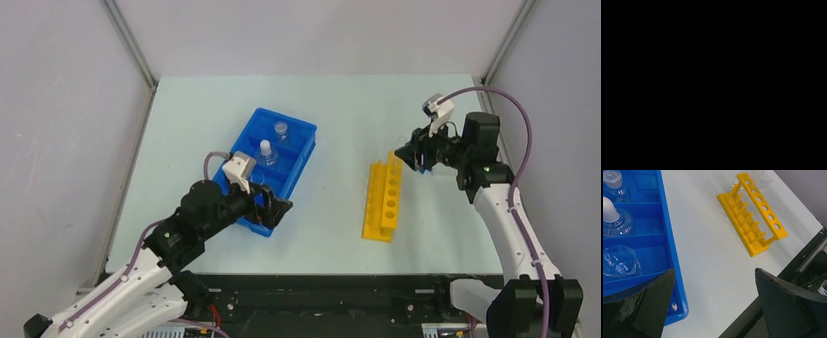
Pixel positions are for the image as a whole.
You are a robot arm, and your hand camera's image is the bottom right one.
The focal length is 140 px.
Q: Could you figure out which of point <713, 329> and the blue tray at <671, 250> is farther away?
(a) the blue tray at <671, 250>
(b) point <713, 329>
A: (b) point <713, 329>
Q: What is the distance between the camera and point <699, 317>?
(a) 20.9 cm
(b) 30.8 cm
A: (b) 30.8 cm
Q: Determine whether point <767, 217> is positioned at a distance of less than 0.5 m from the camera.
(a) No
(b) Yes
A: (b) Yes
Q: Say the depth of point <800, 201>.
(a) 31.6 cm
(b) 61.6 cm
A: (b) 61.6 cm
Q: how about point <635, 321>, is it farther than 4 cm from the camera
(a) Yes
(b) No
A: (a) Yes
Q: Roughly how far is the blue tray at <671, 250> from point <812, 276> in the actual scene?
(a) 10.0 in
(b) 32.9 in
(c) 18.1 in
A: (c) 18.1 in
